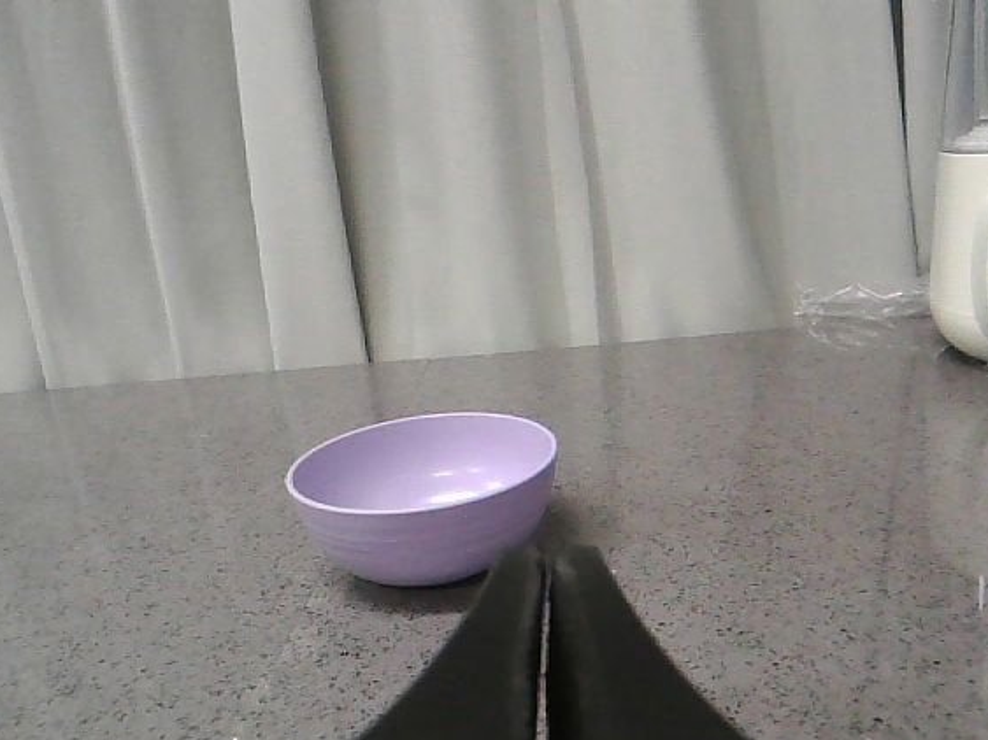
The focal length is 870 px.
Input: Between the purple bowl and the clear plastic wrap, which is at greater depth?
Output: Of the purple bowl and the clear plastic wrap, the one with the larger depth is the clear plastic wrap.
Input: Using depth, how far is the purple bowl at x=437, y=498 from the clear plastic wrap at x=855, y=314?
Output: The distance from the purple bowl at x=437, y=498 to the clear plastic wrap at x=855, y=314 is 21.6 in.
